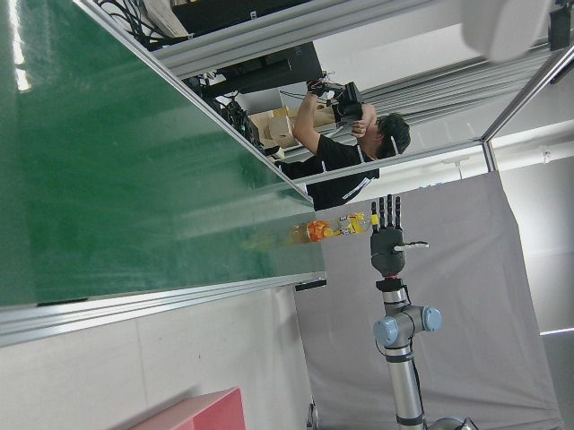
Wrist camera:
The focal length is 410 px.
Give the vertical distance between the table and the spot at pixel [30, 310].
Its height is 0.0 centimeters.
